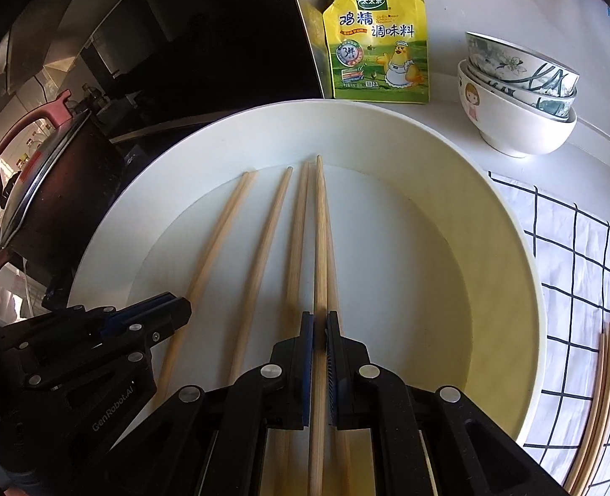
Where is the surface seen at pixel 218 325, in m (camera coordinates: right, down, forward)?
(-0.056, 0.049, 0.153)

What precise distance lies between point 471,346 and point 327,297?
88 millimetres

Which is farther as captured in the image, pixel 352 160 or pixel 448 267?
pixel 352 160

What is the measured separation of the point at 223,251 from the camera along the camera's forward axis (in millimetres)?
182

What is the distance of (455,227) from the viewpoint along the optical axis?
13.1cm

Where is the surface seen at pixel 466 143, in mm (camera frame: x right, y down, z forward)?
(170, -114, 219)

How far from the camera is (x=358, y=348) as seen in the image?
87 mm

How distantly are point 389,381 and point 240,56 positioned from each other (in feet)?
1.171

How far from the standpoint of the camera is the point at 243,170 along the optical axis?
8.53 inches

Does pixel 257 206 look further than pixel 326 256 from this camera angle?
Yes

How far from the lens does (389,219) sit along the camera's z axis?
6.38 inches

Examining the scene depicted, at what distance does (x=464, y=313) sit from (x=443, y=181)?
7.5 centimetres

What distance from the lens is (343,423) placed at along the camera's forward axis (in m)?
0.059

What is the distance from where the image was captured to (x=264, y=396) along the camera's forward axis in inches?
2.48

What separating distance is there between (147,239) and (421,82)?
0.345 m

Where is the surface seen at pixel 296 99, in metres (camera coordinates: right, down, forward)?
(-0.013, -0.192, 0.294)

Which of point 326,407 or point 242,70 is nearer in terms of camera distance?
point 326,407

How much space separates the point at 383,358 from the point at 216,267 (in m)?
0.126

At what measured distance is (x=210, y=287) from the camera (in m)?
0.170

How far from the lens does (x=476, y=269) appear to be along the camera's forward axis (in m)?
0.116

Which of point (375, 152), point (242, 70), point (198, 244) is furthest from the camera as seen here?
point (242, 70)

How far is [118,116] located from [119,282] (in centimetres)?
54.5

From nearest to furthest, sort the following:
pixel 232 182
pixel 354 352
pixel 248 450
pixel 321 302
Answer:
1. pixel 248 450
2. pixel 354 352
3. pixel 321 302
4. pixel 232 182
